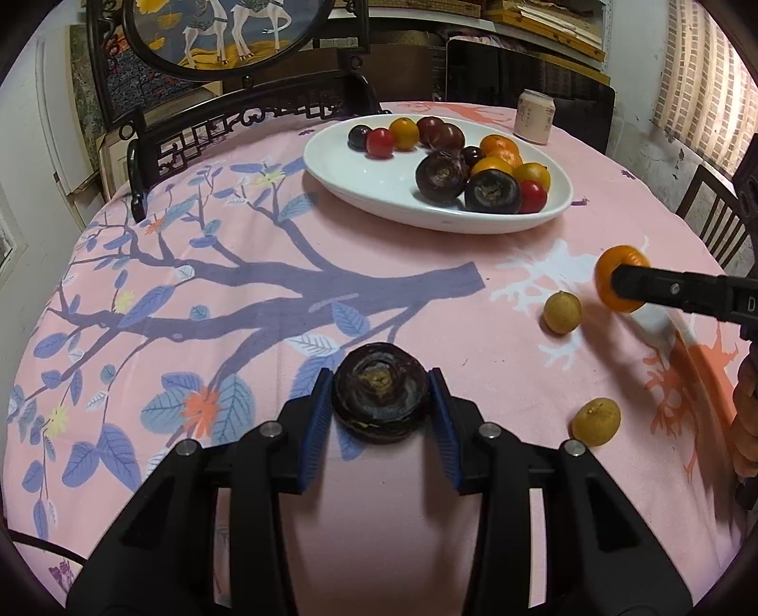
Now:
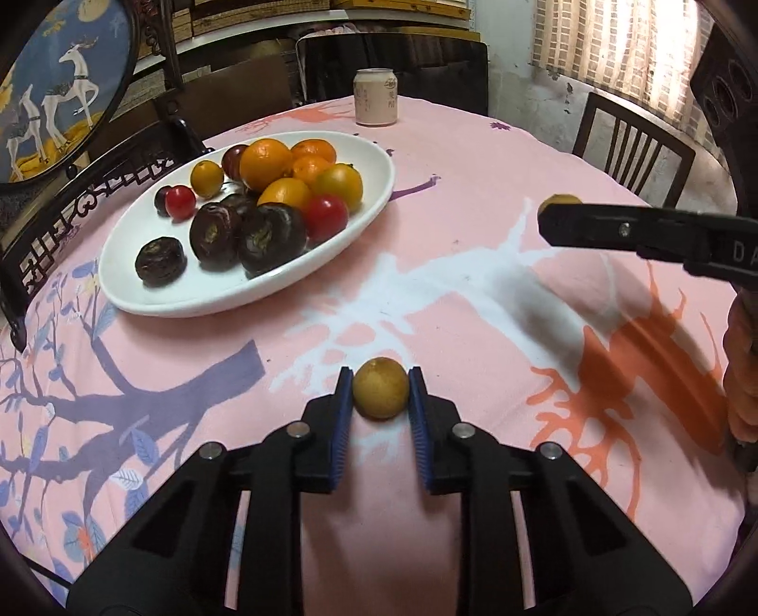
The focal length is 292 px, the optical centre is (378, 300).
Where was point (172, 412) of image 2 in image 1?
[388, 295]
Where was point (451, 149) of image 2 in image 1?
[593, 181]
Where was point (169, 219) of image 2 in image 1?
[363, 153]
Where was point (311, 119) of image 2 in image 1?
[470, 116]
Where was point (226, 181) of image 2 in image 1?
[417, 143]
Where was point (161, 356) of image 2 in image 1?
[374, 251]
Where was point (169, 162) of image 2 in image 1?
[341, 110]
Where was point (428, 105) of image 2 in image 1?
[569, 137]
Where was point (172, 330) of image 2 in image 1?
[385, 235]
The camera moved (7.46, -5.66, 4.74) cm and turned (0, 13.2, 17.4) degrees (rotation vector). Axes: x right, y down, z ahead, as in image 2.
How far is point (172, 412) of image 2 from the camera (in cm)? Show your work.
Same point in image 1: (388, 295)
Lens distortion: too large to triangulate
Depth ≈ 11.5 cm
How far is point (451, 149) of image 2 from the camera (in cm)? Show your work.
Same point in image 1: (593, 181)
Lens distortion: too large to triangulate
Depth ≈ 30.1 cm
